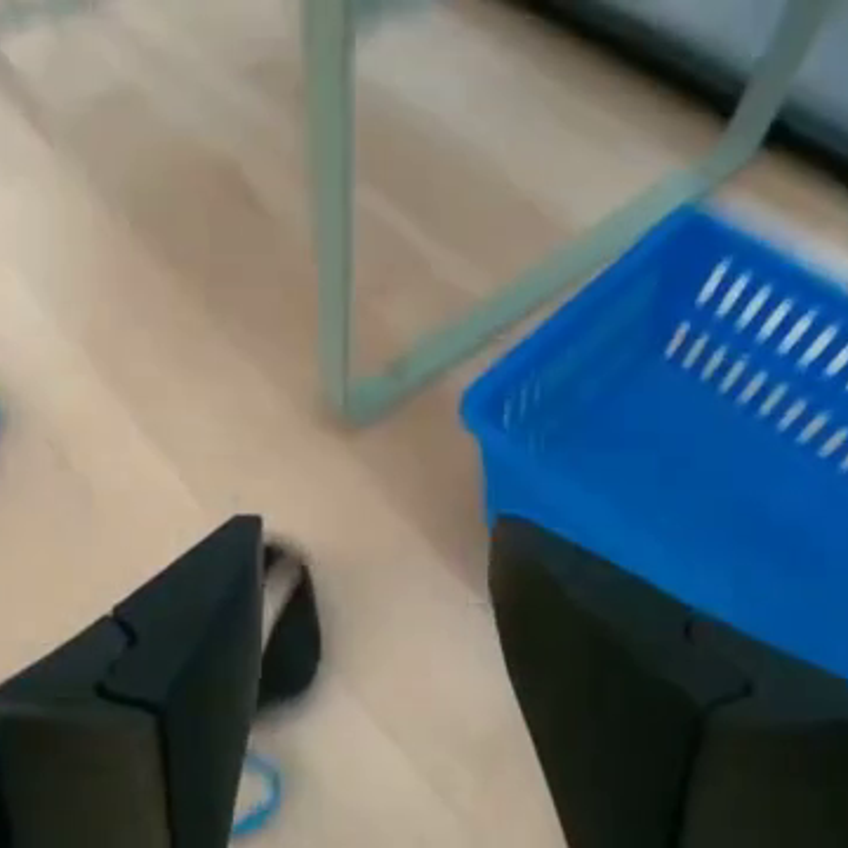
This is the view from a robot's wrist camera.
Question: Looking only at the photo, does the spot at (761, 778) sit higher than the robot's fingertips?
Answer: No.

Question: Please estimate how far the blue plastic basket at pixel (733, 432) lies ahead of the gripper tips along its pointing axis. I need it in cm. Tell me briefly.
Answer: 13.8 centimeters from the fingertips.

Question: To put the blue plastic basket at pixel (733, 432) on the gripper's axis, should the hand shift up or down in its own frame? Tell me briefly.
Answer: Shift down.

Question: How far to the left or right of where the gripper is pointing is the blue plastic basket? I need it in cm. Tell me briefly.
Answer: 12.7 centimeters right.

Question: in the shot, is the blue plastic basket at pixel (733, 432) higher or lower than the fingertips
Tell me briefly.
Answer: The blue plastic basket at pixel (733, 432) is higher in the shot.

